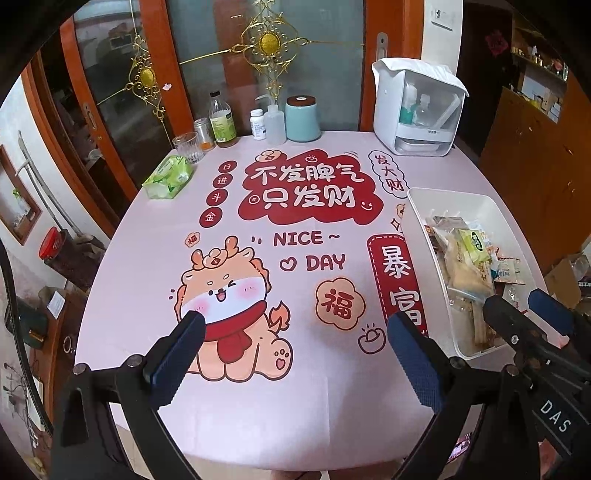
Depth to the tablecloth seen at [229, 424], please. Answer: about 0.246 m
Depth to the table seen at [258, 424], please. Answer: about 0.247 m
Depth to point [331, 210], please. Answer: about 0.472 m
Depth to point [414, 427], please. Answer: about 0.220 m
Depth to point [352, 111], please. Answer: about 0.678 m
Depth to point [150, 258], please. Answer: about 0.426 m
